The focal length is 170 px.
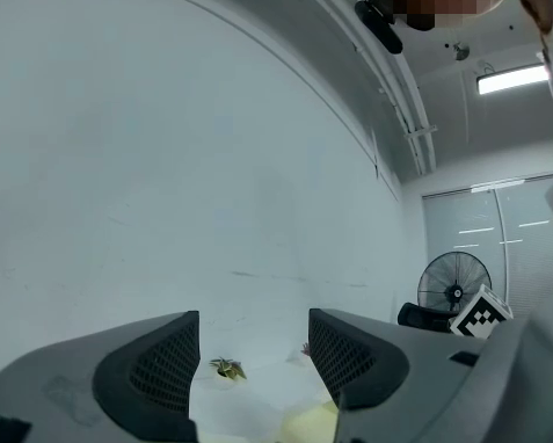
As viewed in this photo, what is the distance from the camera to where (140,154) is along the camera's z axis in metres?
0.322

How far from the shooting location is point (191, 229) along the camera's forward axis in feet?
1.279

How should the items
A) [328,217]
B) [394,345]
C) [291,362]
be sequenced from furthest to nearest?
[328,217]
[291,362]
[394,345]

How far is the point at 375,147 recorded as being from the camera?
164.4cm

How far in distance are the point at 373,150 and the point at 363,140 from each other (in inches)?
12.19

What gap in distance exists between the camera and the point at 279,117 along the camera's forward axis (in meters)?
0.685

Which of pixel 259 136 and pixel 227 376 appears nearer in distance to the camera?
pixel 227 376

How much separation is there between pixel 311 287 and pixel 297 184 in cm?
40.7

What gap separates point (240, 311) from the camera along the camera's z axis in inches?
17.56

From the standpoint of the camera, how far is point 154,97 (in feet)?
1.140

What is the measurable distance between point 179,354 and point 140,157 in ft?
1.415

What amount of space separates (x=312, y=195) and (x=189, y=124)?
53.9cm

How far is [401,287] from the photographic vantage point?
1.839 metres

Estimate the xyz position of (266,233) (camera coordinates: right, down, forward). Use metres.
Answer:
(-0.032, 0.038, 0.548)

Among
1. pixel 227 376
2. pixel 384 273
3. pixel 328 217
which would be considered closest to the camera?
pixel 227 376

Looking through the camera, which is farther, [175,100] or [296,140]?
[296,140]

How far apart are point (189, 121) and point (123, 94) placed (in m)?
0.196

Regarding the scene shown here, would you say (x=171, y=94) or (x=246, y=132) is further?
(x=246, y=132)

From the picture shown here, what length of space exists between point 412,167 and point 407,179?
0.218 m

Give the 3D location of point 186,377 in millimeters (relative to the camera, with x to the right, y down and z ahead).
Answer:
(-44, 81, 64)

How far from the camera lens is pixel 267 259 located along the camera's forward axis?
535 millimetres

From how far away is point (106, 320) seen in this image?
0.226 m

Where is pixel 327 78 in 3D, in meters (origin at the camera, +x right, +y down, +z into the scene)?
(0.492, -1.285, 1.326)
